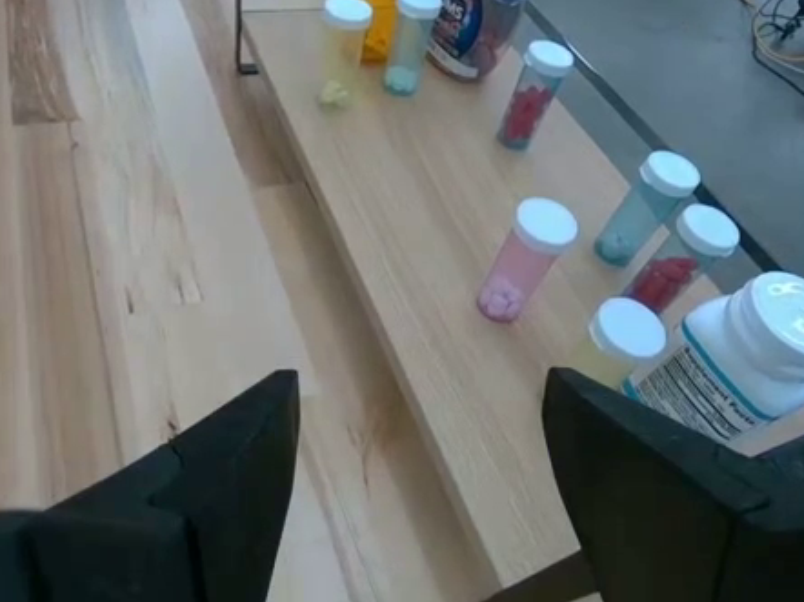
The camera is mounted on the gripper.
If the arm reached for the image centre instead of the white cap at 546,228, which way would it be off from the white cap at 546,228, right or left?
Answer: left
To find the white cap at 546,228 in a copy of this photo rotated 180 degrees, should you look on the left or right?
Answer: left
